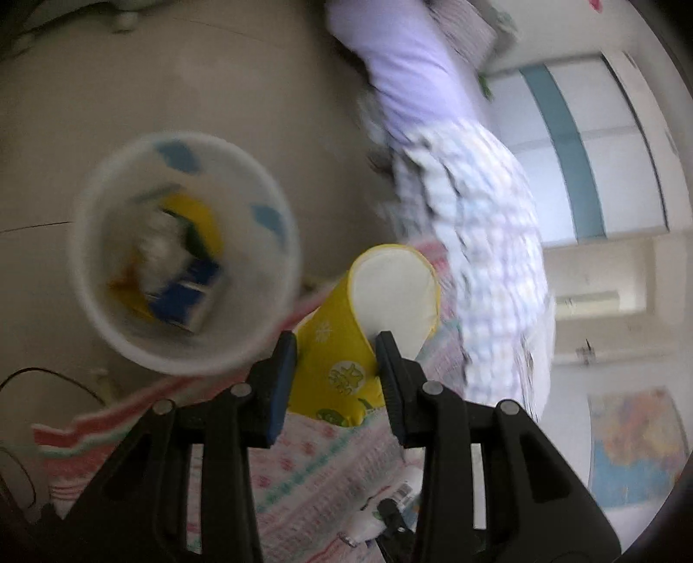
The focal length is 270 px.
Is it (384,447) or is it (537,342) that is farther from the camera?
(537,342)

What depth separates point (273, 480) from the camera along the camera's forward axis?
0.182 m

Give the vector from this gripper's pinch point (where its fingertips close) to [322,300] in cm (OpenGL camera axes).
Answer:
(-1.4, 0.6, -13.8)

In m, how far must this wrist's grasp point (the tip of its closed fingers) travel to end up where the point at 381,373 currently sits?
0.035

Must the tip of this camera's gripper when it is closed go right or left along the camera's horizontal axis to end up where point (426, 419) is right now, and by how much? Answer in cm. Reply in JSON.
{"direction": "right", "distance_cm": 2.8}

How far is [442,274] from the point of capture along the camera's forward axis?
0.432 metres

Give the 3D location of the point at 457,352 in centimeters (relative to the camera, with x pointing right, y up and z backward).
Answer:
(24.0, -15.9, -46.9)

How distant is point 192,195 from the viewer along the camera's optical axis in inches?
9.75

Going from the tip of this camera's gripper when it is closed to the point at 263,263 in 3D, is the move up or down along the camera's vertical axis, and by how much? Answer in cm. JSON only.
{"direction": "up", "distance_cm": 4.3}

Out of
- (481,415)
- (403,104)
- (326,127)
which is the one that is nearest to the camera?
(481,415)

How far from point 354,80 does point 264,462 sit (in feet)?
3.847

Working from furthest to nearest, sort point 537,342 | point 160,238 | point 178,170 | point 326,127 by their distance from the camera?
point 326,127
point 537,342
point 160,238
point 178,170

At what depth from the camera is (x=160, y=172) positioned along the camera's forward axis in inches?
7.08

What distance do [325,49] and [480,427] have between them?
1179 mm

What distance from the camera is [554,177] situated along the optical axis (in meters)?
1.606

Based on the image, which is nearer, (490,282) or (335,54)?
(490,282)

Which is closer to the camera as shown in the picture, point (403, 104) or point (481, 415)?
point (481, 415)

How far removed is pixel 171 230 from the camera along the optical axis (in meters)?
0.249

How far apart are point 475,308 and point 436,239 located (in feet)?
0.459

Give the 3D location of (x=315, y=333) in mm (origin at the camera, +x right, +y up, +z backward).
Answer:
(-10, -29, -125)

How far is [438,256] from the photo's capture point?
42.4cm

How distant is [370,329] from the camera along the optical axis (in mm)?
122

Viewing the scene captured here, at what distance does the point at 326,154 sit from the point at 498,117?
87.78 inches

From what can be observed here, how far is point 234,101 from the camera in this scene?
519 millimetres

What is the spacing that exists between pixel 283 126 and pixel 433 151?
41.4 cm

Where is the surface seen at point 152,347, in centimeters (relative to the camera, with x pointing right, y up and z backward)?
(-13.0, -5.4, -15.0)

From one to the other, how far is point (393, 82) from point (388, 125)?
122mm
